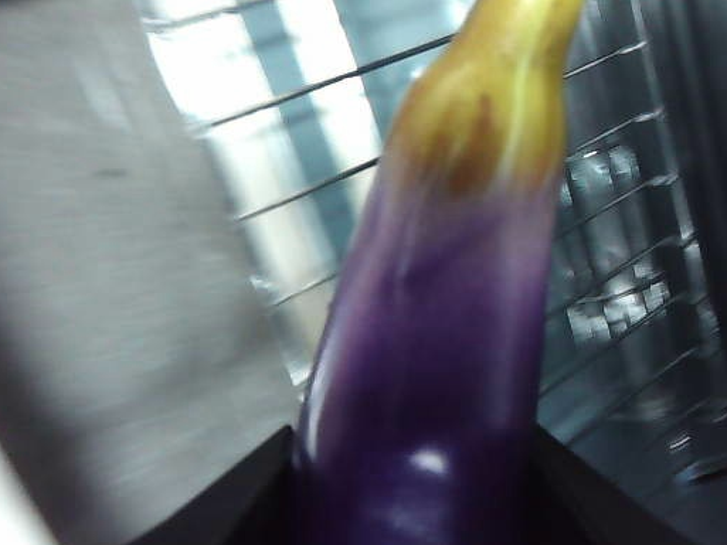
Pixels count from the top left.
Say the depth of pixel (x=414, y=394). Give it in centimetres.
9

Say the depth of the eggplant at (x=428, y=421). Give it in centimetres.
9

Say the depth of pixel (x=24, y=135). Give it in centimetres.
21

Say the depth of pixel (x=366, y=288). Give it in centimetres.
9

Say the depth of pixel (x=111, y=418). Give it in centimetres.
22

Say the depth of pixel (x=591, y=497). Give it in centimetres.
9

